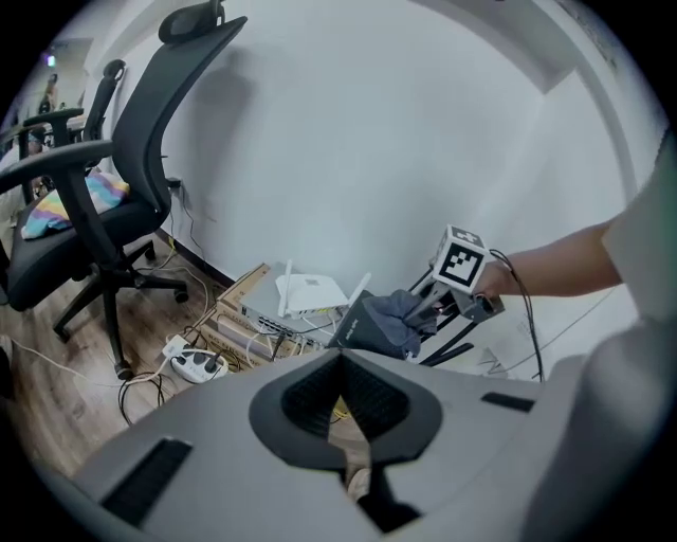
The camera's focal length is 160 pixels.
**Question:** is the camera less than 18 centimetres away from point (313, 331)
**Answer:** no

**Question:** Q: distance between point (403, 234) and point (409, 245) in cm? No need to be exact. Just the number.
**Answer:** 4

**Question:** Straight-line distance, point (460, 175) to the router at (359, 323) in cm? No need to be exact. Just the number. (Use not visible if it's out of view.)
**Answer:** 46

